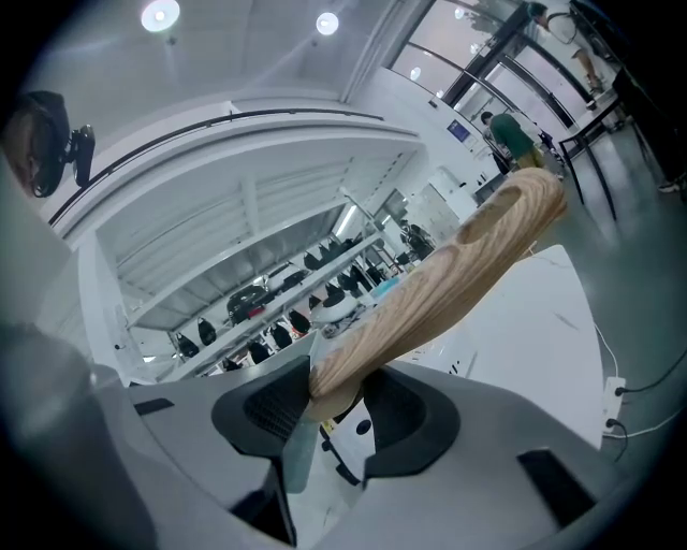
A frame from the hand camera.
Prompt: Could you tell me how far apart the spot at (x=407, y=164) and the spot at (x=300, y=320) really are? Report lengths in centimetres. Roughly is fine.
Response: Estimated: 406 centimetres.

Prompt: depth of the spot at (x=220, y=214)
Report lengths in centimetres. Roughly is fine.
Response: I'd estimate 161 centimetres.

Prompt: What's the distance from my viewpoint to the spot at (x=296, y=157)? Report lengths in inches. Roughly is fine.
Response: Approximately 58 inches.

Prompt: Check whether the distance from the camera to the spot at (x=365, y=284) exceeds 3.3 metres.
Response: No

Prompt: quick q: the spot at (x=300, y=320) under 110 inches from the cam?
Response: Yes

